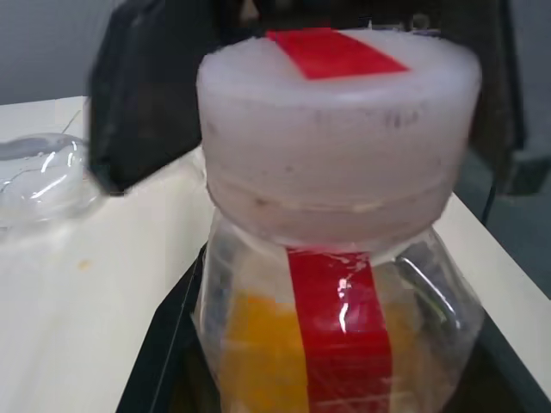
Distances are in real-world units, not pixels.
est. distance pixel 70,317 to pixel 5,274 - 8.2 centimeters
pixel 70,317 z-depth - 22.5 centimeters
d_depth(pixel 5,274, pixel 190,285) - 19.0 centimeters
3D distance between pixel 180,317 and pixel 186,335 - 0.4 centimeters
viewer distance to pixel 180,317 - 6.3 centimeters
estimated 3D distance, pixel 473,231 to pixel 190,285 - 24.8 centimeters
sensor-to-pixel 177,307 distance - 6.5 centimeters
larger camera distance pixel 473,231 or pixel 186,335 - Pixel 473,231
